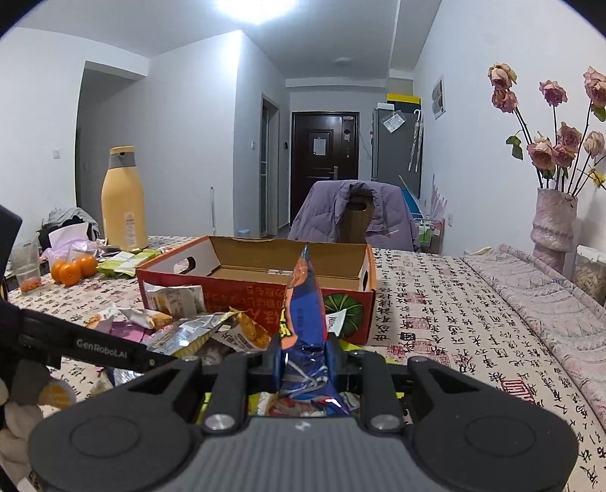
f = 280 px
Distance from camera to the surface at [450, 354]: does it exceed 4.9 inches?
Yes

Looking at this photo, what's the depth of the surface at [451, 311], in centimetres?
About 40.7 centimetres

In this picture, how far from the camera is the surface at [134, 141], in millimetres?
About 2834 millimetres

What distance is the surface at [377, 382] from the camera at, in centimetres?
About 7.6 centimetres

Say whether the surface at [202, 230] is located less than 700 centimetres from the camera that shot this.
Yes

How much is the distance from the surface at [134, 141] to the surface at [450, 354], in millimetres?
About 3877 millimetres

